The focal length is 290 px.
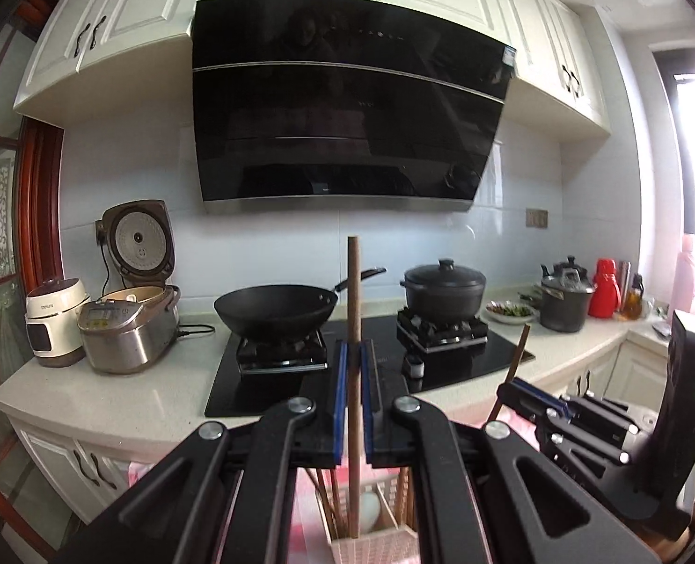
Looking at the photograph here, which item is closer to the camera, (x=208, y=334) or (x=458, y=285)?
(x=458, y=285)

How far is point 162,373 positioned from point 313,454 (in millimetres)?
719

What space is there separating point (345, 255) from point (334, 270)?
0.210ft

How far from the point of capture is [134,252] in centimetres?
74.2

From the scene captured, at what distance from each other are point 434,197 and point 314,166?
414mm

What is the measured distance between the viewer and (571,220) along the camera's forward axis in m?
1.160

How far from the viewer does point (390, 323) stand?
921mm

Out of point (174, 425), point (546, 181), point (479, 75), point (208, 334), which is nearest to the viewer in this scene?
point (174, 425)

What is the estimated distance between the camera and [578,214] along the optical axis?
110.8 centimetres

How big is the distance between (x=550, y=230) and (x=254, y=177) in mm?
1391

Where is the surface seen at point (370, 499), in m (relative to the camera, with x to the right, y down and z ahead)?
(0.027, 0.267, 0.280)

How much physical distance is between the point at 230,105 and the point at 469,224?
3.178 ft

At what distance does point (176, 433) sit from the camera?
405 millimetres

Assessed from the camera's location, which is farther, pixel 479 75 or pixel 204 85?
pixel 479 75

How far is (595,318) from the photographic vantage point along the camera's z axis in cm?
83.1

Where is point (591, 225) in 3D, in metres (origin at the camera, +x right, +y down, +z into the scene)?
(1.215, -0.278, 1.041)

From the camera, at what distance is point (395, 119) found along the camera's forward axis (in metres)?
0.701

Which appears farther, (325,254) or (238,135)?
(325,254)

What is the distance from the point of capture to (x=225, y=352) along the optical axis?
0.713 m

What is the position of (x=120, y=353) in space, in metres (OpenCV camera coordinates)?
(-0.550, 0.174, 0.527)

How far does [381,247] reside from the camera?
40.39 inches

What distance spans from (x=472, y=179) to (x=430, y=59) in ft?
1.438

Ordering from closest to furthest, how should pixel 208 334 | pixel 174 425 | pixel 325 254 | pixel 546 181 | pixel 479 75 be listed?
pixel 174 425 < pixel 479 75 < pixel 208 334 < pixel 325 254 < pixel 546 181
